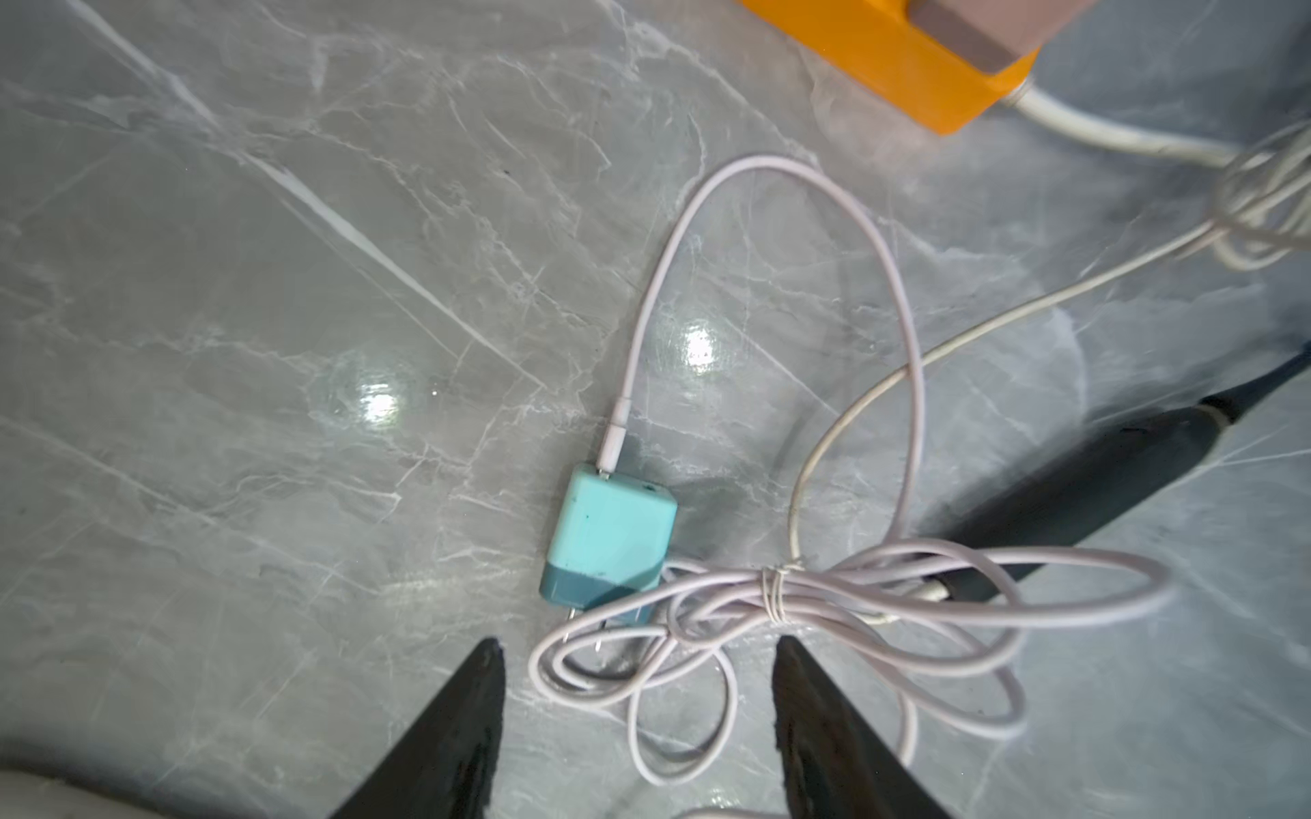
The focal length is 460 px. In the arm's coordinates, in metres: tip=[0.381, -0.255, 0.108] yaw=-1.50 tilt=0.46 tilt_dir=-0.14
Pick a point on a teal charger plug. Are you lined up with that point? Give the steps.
Teal charger plug: at (609, 528)
Where the gripper would land: (622, 550)
Gap right in the picture ≈ -0.004 m
Gap up in the picture ≈ 0.007 m
Picture right, in the arm's axes = (cos(yaw), sin(yaw)) = (cos(-1.50), sin(-1.50)) = (0.071, -0.997)
Picture up, in the arm's axes = (-sin(yaw), cos(yaw)) = (0.997, 0.071)
Move = gap right × picture right + gap up × picture up = -0.004 × (0.071, -0.997) + 0.007 × (0.997, 0.071) = (0.007, 0.004) m
Goal = tip + move = (0.381, -0.255) + (0.007, 0.004) = (0.388, -0.251) m
Length of the move = √(0.007² + 0.004²) = 0.008 m
Lined up (within 0.02 m)? 0.008 < 0.02, so yes
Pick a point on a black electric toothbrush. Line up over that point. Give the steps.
Black electric toothbrush: at (1107, 489)
Where the gripper would land: (622, 550)
Gap right in the picture ≈ 0.203 m
Gap up in the picture ≈ 0.015 m
Picture right, in the arm's axes = (cos(yaw), sin(yaw)) = (cos(-1.50), sin(-1.50)) = (0.071, -0.997)
Picture up, in the arm's axes = (-sin(yaw), cos(yaw)) = (0.997, 0.071)
Move = gap right × picture right + gap up × picture up = 0.203 × (0.071, -0.997) + 0.015 × (0.997, 0.071) = (0.029, -0.201) m
Goal = tip + move = (0.381, -0.255) + (0.029, -0.201) = (0.410, -0.456) m
Length of the move = √(0.029² + (-0.201)²) = 0.203 m
Lined up to begin with (within 0.02 m)? 0.203 ≥ 0.02, so no
